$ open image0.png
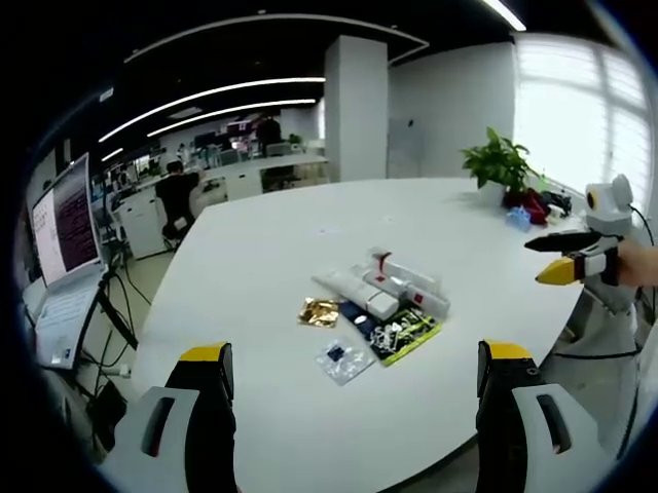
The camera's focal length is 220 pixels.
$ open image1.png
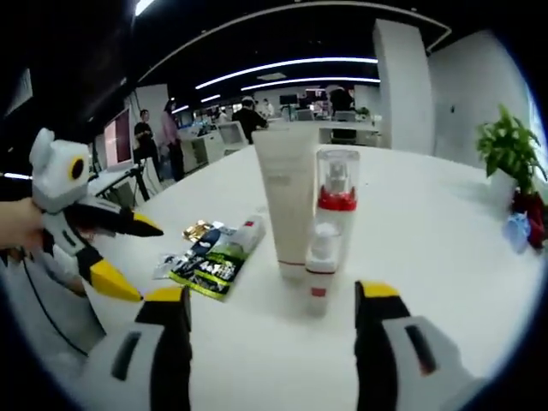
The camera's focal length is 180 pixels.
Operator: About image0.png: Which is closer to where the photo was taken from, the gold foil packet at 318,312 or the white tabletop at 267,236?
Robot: gold foil packet
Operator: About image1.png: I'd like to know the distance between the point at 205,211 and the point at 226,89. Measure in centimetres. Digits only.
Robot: 545.8
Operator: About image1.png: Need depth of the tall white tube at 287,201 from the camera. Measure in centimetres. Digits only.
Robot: 17.5
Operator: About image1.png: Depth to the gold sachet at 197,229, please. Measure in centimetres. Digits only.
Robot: 35.7
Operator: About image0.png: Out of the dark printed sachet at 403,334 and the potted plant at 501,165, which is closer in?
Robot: dark printed sachet
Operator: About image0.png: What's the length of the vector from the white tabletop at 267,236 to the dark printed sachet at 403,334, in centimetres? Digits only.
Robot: 47.2
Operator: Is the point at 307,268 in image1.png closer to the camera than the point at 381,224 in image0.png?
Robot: Yes
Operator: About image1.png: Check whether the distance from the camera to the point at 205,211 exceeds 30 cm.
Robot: Yes
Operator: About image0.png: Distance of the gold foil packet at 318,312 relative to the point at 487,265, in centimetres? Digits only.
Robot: 41.8
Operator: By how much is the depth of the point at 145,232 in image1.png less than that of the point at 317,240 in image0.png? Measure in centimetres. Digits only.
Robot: 43.2
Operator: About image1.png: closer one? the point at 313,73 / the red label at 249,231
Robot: red label at 249,231
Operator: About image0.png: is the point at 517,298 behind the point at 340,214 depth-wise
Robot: No
